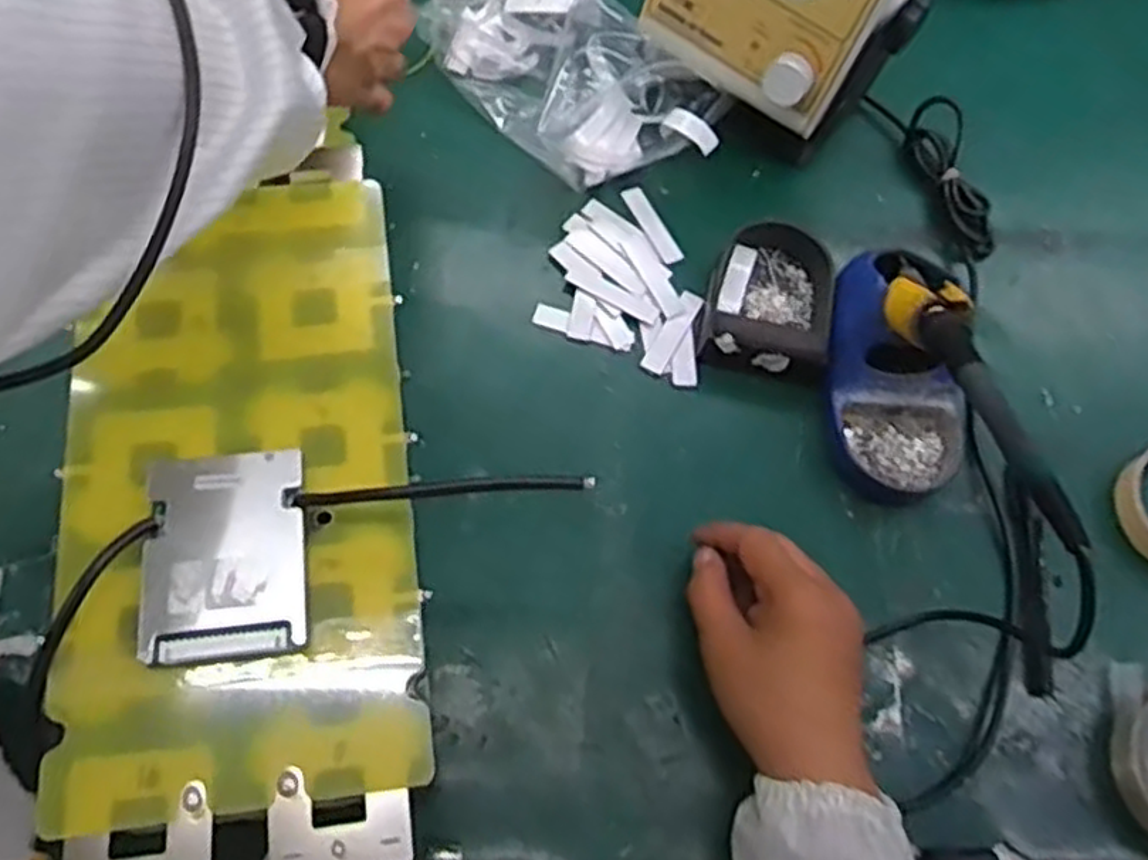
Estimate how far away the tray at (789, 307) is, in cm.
58.3
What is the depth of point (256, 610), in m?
0.35
